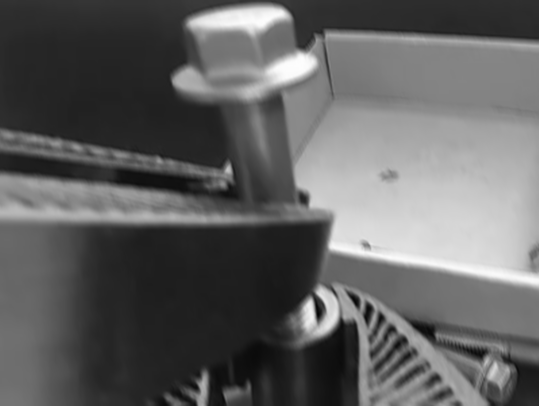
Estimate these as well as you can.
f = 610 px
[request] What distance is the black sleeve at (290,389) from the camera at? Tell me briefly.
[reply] About 4.6 in from the camera.
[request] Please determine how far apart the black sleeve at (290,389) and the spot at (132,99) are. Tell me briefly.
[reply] Straight line: 15.2 in.
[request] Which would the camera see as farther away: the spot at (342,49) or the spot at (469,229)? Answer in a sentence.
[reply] The spot at (342,49) is deeper.
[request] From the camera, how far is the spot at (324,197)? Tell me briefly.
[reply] Somewhere near 13.4 in.
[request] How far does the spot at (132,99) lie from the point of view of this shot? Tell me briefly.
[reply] Roughly 18.6 in from the viewpoint.
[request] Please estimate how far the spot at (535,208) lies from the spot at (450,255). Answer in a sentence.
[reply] I get 1.9 in.
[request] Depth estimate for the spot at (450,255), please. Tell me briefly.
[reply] About 11.4 in from the camera.
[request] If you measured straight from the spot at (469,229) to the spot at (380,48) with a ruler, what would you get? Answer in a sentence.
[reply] I'd say 4.8 in.
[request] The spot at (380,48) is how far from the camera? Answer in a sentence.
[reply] That's 13.9 in.
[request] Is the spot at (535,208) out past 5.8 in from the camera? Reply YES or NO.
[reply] YES
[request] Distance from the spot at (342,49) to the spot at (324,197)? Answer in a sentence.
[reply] It comes to 3.6 in.
